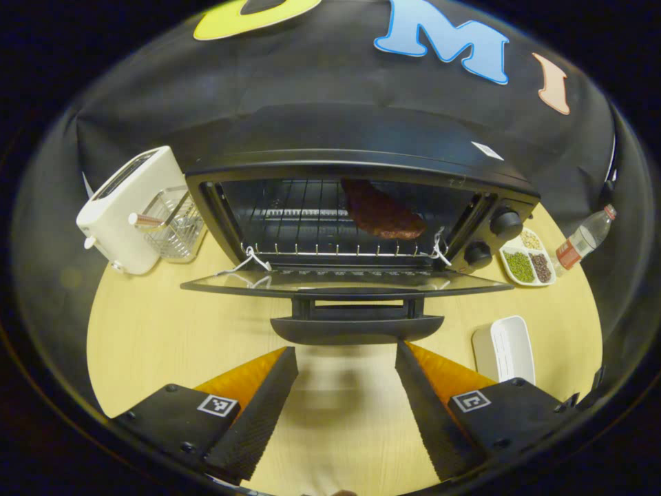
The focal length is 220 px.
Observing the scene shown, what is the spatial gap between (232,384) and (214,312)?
0.21 meters

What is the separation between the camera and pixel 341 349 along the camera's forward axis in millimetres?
239

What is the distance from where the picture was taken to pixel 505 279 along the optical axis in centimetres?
29.2

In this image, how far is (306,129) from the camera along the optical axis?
0.19 metres

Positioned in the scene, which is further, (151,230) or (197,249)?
(197,249)

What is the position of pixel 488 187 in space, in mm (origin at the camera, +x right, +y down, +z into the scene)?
(138, -62, 151)

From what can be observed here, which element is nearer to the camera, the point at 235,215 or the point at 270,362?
the point at 270,362

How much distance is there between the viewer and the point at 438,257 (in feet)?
0.84

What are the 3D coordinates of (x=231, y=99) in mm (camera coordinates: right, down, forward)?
(-223, -372, 343)

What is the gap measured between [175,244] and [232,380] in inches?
11.39

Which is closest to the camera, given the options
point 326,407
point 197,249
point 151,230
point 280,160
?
point 280,160

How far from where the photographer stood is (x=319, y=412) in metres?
0.18

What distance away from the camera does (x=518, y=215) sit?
164 millimetres

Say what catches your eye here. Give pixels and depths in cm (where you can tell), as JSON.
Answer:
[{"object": "food", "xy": [381, 211]}, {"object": "desk", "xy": [133, 331]}, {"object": "bottle", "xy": [583, 239]}, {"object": "door handle", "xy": [356, 327], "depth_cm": 12.8}]

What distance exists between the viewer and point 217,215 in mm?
199

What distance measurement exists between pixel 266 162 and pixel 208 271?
248 mm

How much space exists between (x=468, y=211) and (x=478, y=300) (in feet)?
0.57

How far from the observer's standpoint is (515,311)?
0.25 metres
